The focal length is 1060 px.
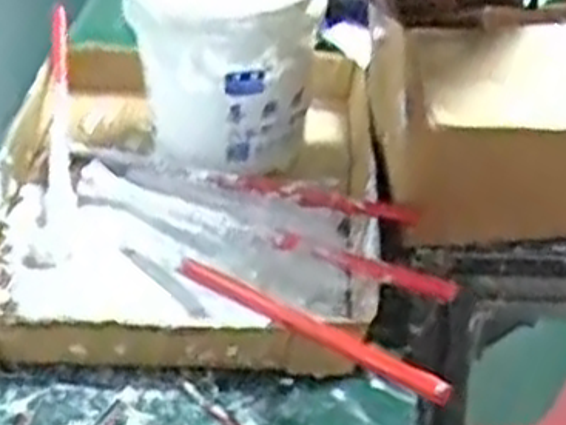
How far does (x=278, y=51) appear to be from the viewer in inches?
25.77

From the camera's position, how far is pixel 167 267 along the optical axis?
61.7cm

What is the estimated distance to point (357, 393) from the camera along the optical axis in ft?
1.733

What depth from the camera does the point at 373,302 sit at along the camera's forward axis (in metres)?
0.548

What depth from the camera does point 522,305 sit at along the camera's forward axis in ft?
2.122

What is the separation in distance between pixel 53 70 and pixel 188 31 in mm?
173

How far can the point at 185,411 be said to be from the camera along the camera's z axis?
0.525 m

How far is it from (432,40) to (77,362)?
251 millimetres

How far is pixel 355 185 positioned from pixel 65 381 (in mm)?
247

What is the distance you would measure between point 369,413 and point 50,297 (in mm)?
204

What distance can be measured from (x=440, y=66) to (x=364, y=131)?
0.532ft

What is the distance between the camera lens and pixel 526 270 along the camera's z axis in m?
0.634

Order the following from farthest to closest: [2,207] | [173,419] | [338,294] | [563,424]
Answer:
1. [563,424]
2. [2,207]
3. [338,294]
4. [173,419]

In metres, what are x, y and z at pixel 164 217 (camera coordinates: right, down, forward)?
(-0.073, 0.003, 0.650)

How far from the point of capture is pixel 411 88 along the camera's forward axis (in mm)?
576

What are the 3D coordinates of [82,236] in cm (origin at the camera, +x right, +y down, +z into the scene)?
(-12.3, 1.5, 64.7)

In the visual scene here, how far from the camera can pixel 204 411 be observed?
52.4 centimetres

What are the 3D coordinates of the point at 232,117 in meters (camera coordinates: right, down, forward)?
(-0.033, -0.061, 0.685)

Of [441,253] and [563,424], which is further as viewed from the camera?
[563,424]

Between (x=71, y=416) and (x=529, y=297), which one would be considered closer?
(x=71, y=416)

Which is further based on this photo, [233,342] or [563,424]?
[563,424]

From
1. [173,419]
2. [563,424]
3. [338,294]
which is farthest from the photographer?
[563,424]

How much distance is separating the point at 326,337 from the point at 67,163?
282 millimetres
